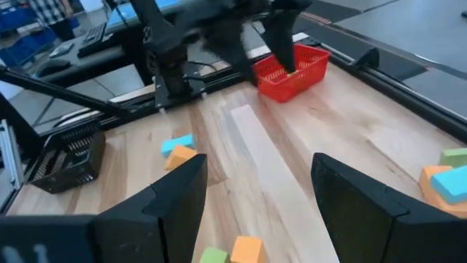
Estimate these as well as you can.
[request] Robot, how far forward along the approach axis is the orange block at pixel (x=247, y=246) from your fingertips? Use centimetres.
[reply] 12 centimetres
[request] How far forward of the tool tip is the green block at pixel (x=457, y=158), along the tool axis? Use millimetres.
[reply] 176 millimetres
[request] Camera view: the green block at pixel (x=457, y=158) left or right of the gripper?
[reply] right
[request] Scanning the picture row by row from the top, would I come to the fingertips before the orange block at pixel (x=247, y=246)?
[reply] yes
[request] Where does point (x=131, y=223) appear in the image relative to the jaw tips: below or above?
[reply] below
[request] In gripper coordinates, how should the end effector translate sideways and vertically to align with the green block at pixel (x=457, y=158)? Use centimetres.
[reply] right 25 centimetres, down 9 centimetres
